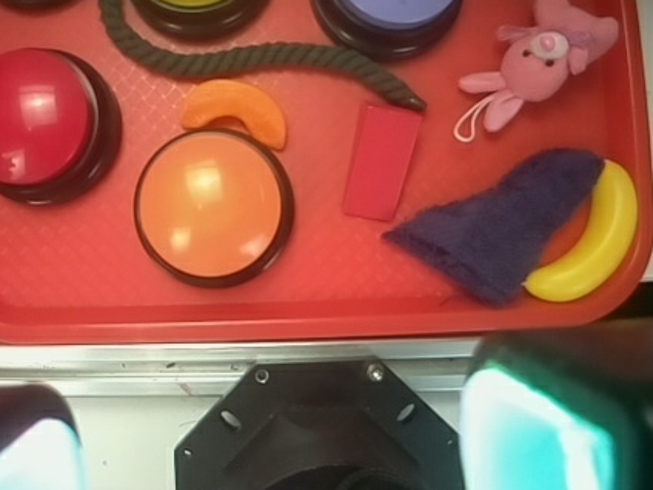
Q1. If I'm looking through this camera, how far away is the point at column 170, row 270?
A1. Maybe 26.5 cm.

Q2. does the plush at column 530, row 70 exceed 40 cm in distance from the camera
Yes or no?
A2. No

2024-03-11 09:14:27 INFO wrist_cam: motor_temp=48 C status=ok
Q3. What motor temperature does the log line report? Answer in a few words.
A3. 48 C

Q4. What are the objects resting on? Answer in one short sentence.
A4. They are resting on a red tray with a raised rim.

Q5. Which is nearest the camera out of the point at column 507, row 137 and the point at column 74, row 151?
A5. That's the point at column 74, row 151.

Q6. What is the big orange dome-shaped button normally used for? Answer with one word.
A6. Pressing

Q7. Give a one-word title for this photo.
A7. Assortment

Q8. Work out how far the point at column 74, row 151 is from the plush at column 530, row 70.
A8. Estimated: 24.9 cm.

